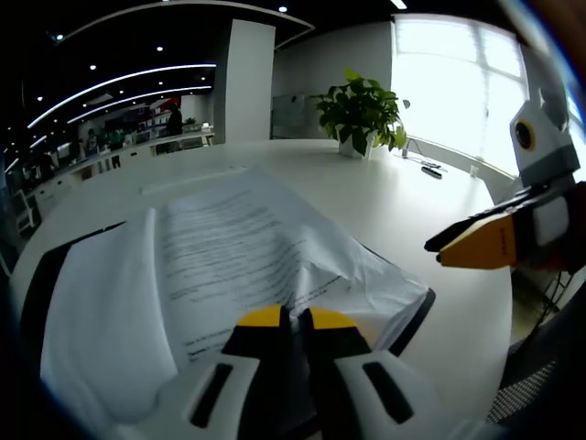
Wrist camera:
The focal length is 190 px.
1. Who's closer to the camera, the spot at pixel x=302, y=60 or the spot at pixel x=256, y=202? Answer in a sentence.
That's the spot at pixel x=256, y=202.
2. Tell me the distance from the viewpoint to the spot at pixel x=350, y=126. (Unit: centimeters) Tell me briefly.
61.1 centimetres from the camera.
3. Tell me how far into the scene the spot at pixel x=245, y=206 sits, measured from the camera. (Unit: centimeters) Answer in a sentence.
It's roughly 25.7 centimetres from the lens.
